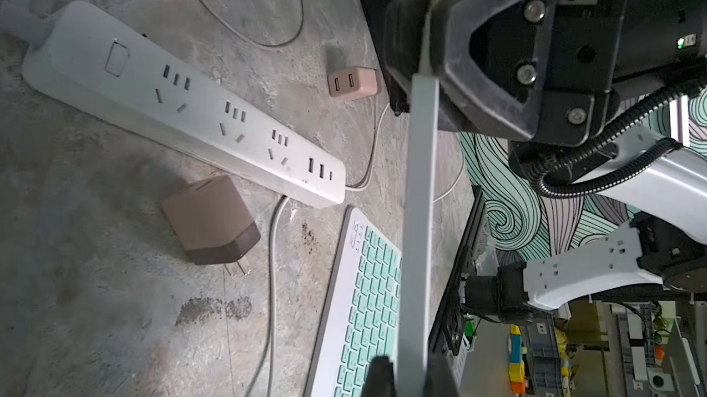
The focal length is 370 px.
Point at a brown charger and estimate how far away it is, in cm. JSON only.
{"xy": [206, 213], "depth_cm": 21.3}
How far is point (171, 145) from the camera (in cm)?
22.7
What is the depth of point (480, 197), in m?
0.90
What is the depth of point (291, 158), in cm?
29.0
